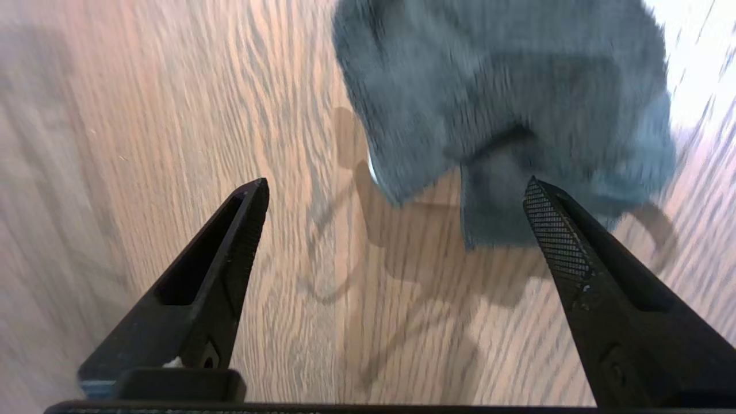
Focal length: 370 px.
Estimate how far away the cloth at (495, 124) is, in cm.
15.2
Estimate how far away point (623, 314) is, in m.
0.072
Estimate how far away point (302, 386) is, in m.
0.331
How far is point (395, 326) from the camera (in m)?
0.259
